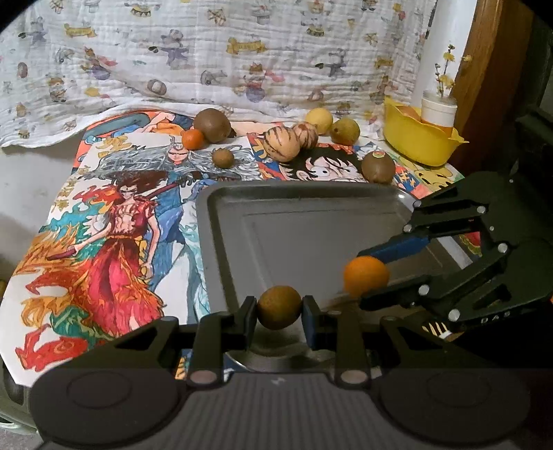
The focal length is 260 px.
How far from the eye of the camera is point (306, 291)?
0.208 meters

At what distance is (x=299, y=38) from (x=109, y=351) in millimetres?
515

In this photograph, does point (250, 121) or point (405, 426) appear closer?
point (405, 426)

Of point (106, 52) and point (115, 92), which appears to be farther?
point (115, 92)

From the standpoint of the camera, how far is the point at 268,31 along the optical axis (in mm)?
340

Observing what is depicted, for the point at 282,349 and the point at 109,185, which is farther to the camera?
the point at 109,185

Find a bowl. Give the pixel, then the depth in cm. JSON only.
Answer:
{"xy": [420, 145], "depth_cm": 45.2}

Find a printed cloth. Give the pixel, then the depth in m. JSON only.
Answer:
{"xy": [103, 242], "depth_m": 0.189}

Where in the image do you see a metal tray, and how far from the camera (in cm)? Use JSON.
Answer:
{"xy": [221, 221], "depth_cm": 24.6}

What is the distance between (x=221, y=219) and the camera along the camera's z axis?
0.815 feet

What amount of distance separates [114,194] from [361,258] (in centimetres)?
25.0

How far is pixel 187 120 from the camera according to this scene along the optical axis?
1.307ft

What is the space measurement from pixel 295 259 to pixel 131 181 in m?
0.204

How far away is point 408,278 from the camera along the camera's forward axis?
0.791 feet

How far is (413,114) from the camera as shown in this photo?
0.447 meters

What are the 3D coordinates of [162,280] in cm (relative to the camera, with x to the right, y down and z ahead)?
(-9.3, 3.2, 18.8)

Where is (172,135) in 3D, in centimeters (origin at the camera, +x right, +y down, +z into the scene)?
(-17.0, -16.7, 36.0)

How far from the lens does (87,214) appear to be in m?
0.201

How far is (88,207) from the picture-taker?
0.675ft

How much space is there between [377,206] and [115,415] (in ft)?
1.132
